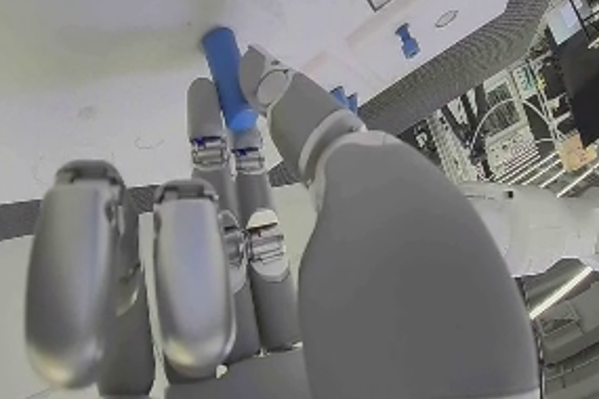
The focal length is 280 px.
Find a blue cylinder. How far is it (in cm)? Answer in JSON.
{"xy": [223, 55], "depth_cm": 12.1}
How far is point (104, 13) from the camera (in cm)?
8.6
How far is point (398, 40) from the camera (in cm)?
23.1
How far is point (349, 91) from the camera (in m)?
0.29
